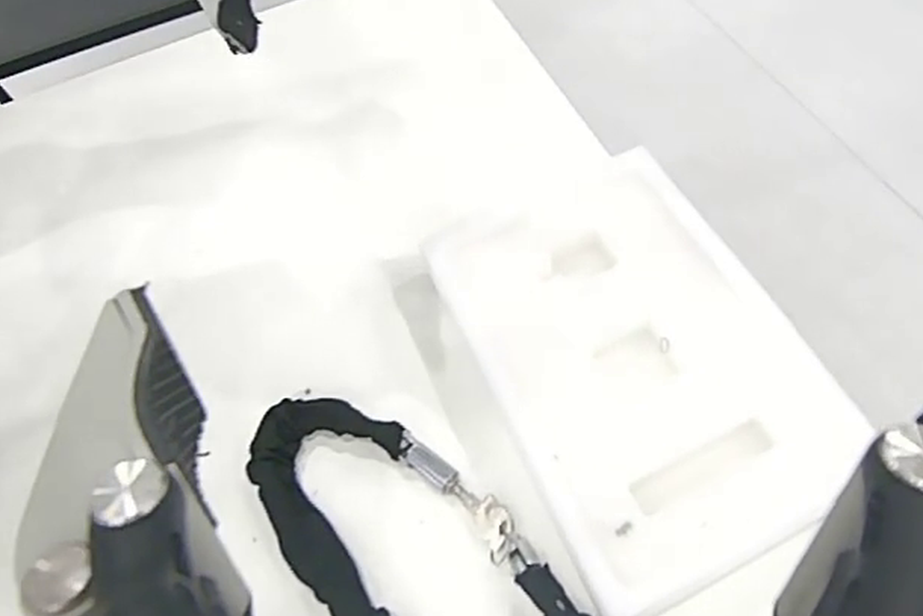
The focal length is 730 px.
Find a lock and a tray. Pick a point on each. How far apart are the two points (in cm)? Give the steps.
Lock: pixel (285, 462), depth ≈ 49.1 cm
Tray: pixel (760, 371), depth ≈ 48.8 cm
Offset across the image ≈ 32.8 cm
Depth offset = 49.1 − 48.8 = 0.3 cm
Distance = √(offset across the image² + depth offset²) = √(32.8² + 0.3²) = 32.8 cm
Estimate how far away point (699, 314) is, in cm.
51.8
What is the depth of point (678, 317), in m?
0.519
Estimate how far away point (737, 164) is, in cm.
141.6
